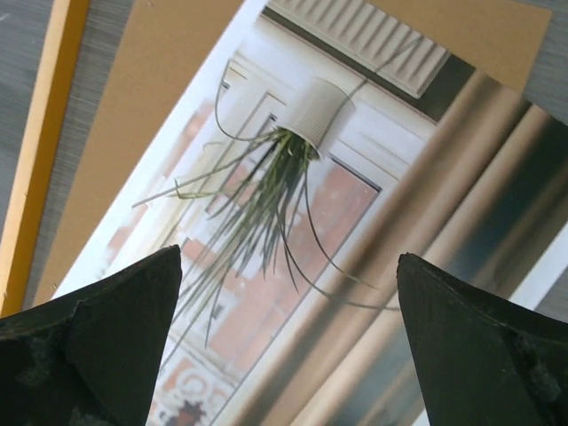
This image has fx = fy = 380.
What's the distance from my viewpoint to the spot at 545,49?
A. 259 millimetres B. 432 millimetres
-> A
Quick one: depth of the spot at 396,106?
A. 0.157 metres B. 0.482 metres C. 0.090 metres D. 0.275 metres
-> D
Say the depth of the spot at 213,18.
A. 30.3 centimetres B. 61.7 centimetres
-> A
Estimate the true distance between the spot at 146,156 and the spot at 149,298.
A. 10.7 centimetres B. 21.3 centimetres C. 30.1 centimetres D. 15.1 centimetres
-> B
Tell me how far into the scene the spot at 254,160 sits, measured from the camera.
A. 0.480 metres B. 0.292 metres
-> B
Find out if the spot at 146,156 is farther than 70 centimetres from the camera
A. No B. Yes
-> A
